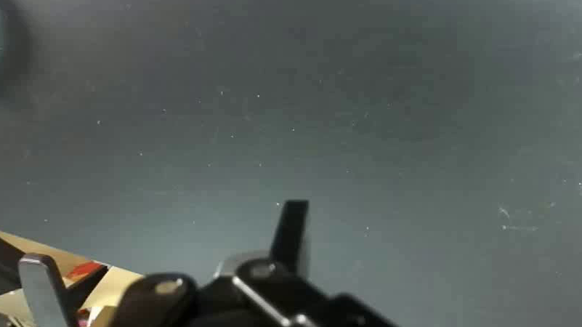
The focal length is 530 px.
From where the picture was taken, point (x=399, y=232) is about 660 millimeters away.
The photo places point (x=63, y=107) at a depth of 729 millimeters.
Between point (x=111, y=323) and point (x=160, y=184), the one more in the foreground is point (x=111, y=323).
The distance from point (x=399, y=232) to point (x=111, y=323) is 588 millimeters.
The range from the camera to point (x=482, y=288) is 663 millimeters.
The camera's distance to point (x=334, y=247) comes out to 707 millimeters.
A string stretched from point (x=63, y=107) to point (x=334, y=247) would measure 395 millimeters.
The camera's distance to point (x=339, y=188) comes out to 656 millimeters.
